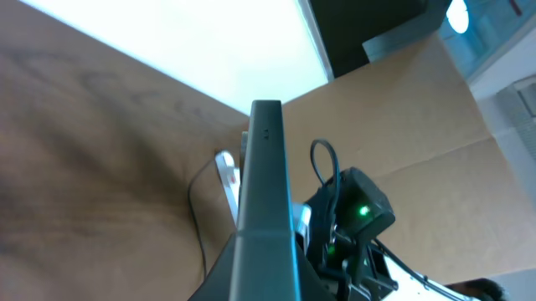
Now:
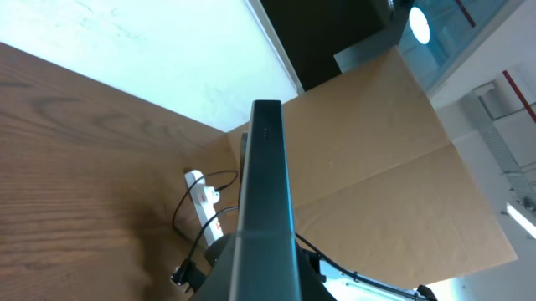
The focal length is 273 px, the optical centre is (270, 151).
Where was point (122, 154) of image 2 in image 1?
[158, 131]
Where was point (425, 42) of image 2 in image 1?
[462, 31]
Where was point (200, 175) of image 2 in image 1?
[229, 157]
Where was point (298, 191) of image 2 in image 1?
[324, 179]
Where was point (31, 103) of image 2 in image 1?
[78, 76]
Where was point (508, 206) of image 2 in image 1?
out of view
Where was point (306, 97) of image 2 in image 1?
[336, 84]
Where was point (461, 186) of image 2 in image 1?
[500, 183]
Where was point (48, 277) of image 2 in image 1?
[94, 242]
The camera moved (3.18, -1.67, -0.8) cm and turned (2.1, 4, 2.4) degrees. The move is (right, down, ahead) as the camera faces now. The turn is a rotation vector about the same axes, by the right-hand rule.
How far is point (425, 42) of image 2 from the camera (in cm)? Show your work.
Same point in image 1: (462, 31)
Lens distortion: small
With the camera's turn undone = (462, 31) rotated by (-2.1, -4, -2.4) degrees = (428, 41)
Disparity in x = 428 - 425 = 3 px, too small to triangulate
Depth ≈ 348.0 cm
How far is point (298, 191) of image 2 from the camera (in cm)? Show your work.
Same point in image 1: (324, 179)
Lens distortion: small
With the camera's turn undone = (324, 179) rotated by (-2.1, -4, -2.4) degrees = (306, 187)
Disparity in x = 306 - 298 = 8 px, too small to triangulate
Depth ≈ 107.9 cm
